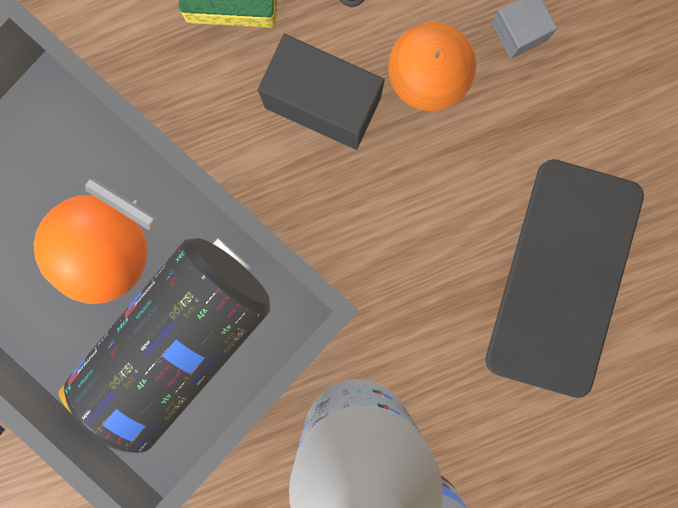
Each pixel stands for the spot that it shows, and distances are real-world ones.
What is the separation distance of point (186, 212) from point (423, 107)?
0.598 ft

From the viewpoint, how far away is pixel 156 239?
624 millimetres

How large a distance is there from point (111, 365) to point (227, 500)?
166mm

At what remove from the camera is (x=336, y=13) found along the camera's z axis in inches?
24.98

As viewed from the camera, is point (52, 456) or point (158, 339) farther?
point (52, 456)

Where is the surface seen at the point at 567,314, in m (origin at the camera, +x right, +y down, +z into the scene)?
(0.160, 0.042, 0.616)

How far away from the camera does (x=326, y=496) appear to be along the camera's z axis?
0.393 m

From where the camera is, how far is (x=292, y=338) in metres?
0.620

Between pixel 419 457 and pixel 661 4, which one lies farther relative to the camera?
pixel 661 4

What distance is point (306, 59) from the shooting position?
572mm

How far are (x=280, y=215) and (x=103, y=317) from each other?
0.144 metres

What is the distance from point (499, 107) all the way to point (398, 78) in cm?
8.6

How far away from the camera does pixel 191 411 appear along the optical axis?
2.028ft

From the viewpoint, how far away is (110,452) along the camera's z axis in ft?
2.005

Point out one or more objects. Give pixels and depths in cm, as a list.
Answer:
- block (320,91): 57.1 cm

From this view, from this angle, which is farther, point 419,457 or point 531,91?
point 531,91

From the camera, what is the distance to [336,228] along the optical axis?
627mm

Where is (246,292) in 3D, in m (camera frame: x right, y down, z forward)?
(-0.053, 0.022, 0.505)
